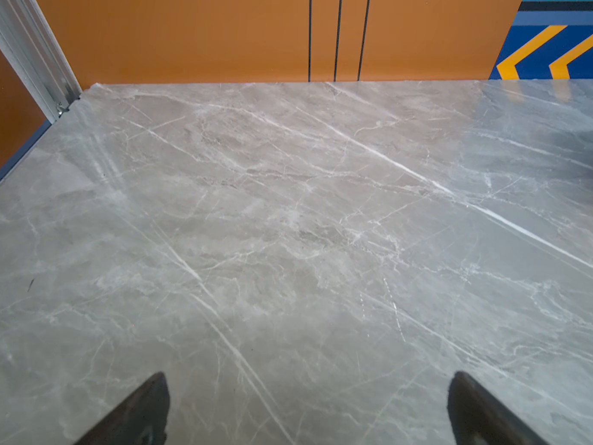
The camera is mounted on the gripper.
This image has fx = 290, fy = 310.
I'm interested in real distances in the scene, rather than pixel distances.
The distance of pixel (x=27, y=239) from pixel (x=207, y=222) is about 13.2 centimetres.
The 3D distance between pixel (x=512, y=146) and pixel (x=336, y=237) comes to 22.9 centimetres.
The picture puts pixel (x=27, y=239) at a depth of 23.0 centimetres.
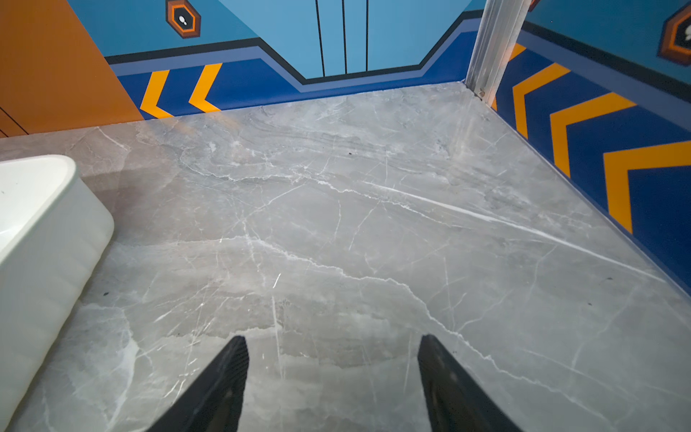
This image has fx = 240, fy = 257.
The distance of pixel (x=413, y=185) from pixel (x=339, y=133) is about 12.8 centimetres.
The 3D distance between pixel (x=397, y=379) and pixel (x=568, y=362) comes to 10.1 centimetres.
The picture puts pixel (x=413, y=185) at a depth of 24.7 centimetres.
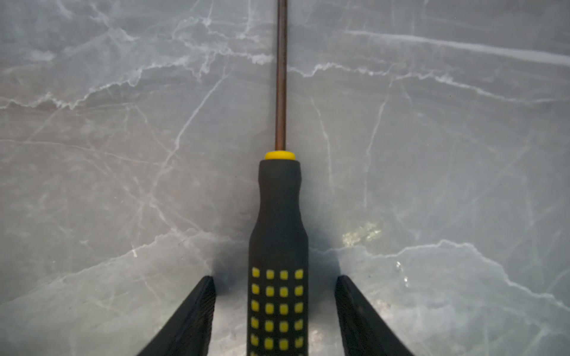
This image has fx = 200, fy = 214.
The distance of pixel (x=298, y=168) from pixel (x=363, y=176) is about 3.5 centimetres.
The 3D distance between pixel (x=245, y=207) and pixel (x=459, y=170) comes to 10.5 centimetres.
The picture puts pixel (x=467, y=51) at a depth of 9.6 centimetres.
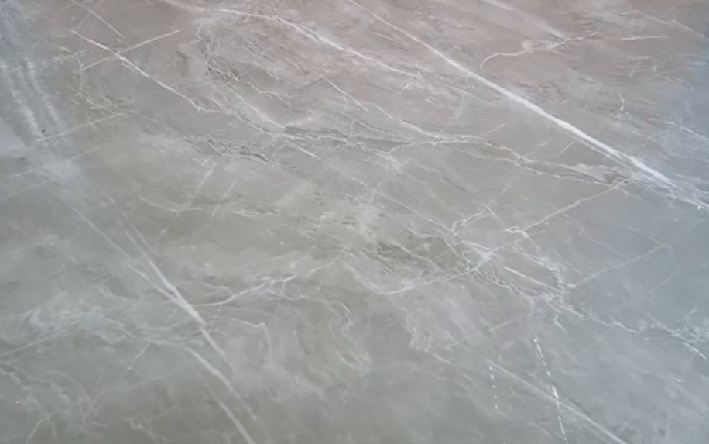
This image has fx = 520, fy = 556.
The distance of pixel (x=674, y=236) from pixel (x=639, y=128) is about 7.2 centimetres.
The 3D distance between pixel (x=99, y=82) and pixel (x=443, y=104) comes to 20.5 centimetres.
The picture puts pixel (x=443, y=104) at a depth of 29.2 centimetres.
